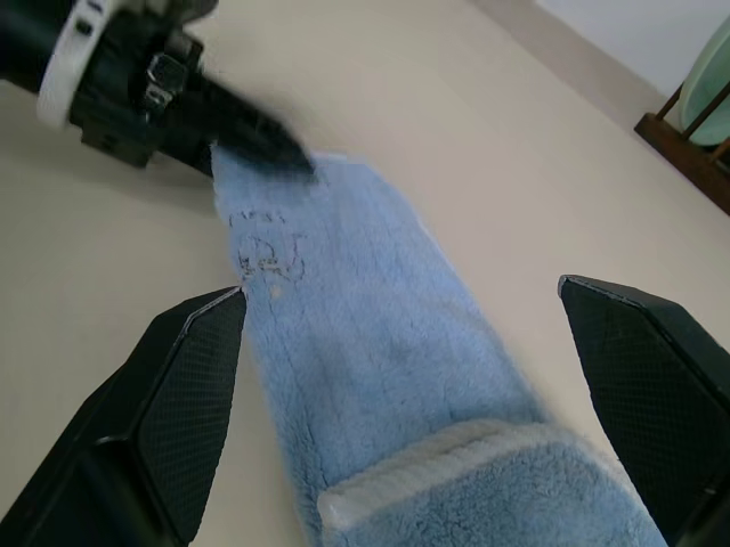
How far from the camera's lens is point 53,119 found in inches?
6.98

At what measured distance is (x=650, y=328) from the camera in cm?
7.2

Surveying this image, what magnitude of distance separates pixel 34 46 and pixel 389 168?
187mm

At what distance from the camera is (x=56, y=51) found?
165 mm

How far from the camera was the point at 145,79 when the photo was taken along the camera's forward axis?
185mm

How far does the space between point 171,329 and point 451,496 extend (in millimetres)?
121

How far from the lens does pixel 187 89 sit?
0.642 ft

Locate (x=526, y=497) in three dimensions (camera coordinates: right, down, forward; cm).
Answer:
(6.0, 8.0, 15.8)

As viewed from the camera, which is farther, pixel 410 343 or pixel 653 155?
pixel 653 155

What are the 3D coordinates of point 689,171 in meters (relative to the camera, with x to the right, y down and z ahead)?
(0.306, -0.093, 0.411)

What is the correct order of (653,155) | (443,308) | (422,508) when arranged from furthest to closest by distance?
(653,155) → (443,308) → (422,508)

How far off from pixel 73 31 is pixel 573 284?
191 mm

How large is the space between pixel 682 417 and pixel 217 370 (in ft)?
0.250

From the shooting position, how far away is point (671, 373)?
6.8 cm

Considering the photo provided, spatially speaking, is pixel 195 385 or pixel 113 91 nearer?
pixel 195 385

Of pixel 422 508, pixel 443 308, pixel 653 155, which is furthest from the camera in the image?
pixel 653 155

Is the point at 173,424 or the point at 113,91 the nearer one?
the point at 173,424

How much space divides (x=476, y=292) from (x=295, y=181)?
4.41 inches

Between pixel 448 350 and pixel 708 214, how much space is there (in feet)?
1.067

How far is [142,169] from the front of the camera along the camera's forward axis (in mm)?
231

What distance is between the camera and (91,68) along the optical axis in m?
0.173

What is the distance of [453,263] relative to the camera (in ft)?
0.797

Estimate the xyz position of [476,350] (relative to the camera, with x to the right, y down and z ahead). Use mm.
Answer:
(53, 35, 203)
